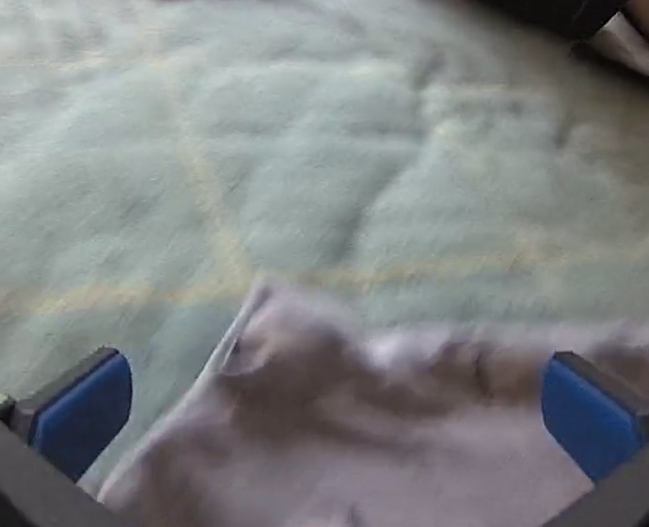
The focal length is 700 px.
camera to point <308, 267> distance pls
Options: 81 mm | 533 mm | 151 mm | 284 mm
284 mm
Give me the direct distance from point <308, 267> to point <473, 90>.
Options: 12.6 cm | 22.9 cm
22.9 cm
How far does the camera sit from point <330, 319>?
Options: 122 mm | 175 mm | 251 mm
251 mm
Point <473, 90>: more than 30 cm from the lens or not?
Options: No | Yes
Yes
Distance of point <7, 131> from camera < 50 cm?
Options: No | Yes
Yes
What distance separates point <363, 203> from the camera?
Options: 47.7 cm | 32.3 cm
32.3 cm
